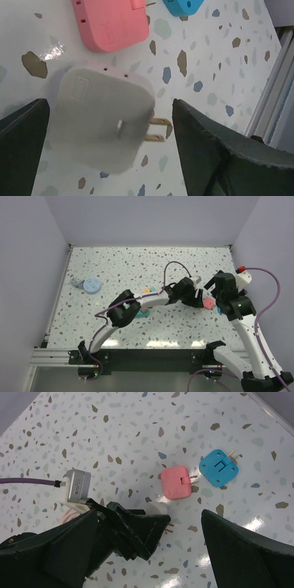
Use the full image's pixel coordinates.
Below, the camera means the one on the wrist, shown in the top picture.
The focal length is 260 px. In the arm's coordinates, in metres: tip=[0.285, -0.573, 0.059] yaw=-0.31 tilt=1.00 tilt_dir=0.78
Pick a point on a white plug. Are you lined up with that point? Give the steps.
White plug: pixel (106, 122)
Spot straight below the gripper: (109, 104)
Error right in the image ≈ -0.004 m
Error up in the image ≈ -0.010 m
Image right, in the arm's axes = (cos(yaw), sin(yaw)) = (cos(-0.31), sin(-0.31)) = (0.952, -0.305)
Image up, in the arm's axes = (-sin(yaw), cos(yaw)) = (0.305, 0.952)
Move = error right × image right + error up × image up = -0.004 × (0.952, -0.305) + (-0.010) × (0.305, 0.952) = (-0.007, -0.008) m
Target = tip + move = (0.285, -0.573) + (-0.007, -0.008) = (0.278, -0.581) m
Distance to move = √((-0.007)² + (-0.008)²) = 0.011 m
Lined up (within 0.02 m)? 0.011 < 0.02, so yes
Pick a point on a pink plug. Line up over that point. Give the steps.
Pink plug: pixel (108, 2)
Spot straight below the gripper: (109, 104)
Error right in the image ≈ 0.016 m
Error up in the image ≈ 0.065 m
Image right, in the arm's axes = (cos(yaw), sin(yaw)) = (cos(-0.31), sin(-0.31)) = (0.952, -0.305)
Image up, in the arm's axes = (-sin(yaw), cos(yaw)) = (0.305, 0.952)
Move = error right × image right + error up × image up = 0.016 × (0.952, -0.305) + 0.065 × (0.305, 0.952) = (0.035, 0.057) m
Target = tip + move = (0.285, -0.573) + (0.035, 0.057) = (0.320, -0.516) m
Distance to move = √(0.035² + 0.057²) = 0.067 m
Lined up already (within 0.02 m)? 0.067 ≥ 0.02, so no
